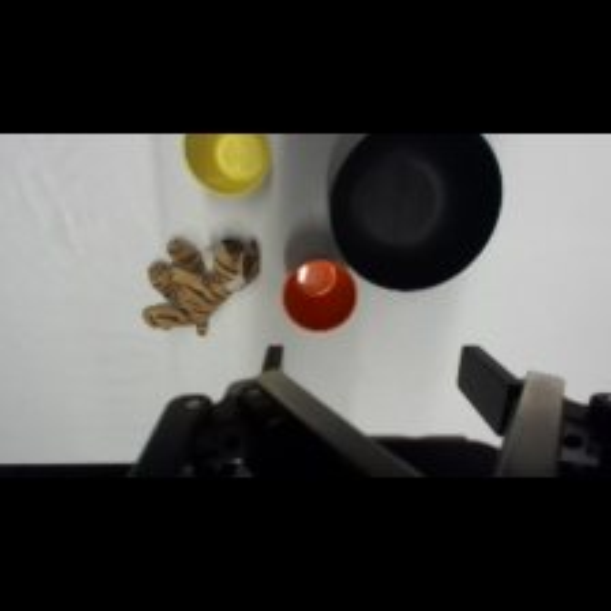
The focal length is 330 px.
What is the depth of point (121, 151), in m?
0.36
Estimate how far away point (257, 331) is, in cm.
44.6
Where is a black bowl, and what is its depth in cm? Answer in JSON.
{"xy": [413, 208], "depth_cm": 39.5}
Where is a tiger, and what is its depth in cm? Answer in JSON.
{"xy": [200, 282], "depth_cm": 35.5}
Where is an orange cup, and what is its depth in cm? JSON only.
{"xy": [320, 295], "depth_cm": 42.4}
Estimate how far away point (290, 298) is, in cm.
37.6
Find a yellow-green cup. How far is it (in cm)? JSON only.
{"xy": [227, 159], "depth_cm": 36.9}
